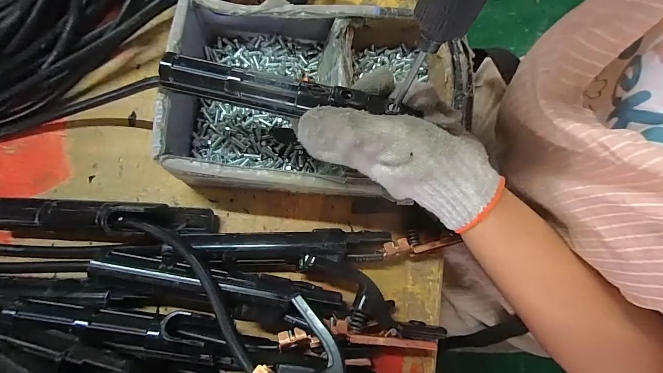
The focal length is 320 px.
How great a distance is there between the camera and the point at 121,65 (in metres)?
0.334

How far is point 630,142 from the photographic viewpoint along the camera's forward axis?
6.42 inches

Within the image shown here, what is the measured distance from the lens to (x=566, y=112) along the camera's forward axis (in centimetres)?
19.1

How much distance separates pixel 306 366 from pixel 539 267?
0.553 ft

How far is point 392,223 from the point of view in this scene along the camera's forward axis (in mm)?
303

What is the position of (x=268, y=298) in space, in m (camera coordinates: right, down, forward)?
(-0.048, 0.084, 0.239)

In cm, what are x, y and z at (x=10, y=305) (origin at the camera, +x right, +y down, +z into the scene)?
(-23.8, 8.8, 22.6)

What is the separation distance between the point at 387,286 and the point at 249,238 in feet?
0.430

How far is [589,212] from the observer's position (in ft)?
0.651

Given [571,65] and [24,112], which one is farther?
[24,112]

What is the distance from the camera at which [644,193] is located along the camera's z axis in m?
0.167

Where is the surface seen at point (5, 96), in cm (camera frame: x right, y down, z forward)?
(-32.5, -9.0, 30.5)

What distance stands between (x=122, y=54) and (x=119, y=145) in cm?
10.6

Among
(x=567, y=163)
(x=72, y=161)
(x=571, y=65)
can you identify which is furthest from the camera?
(x=72, y=161)

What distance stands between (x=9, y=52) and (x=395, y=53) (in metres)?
0.371

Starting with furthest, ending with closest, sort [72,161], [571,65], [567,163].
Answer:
[72,161]
[567,163]
[571,65]

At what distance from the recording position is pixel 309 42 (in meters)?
0.340

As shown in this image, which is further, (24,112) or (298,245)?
(24,112)

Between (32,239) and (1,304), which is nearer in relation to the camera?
(1,304)

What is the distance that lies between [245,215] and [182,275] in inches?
3.07

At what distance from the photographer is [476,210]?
0.687 feet

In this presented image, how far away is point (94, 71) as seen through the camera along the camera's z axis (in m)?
0.327

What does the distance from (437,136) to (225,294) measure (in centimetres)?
18.7
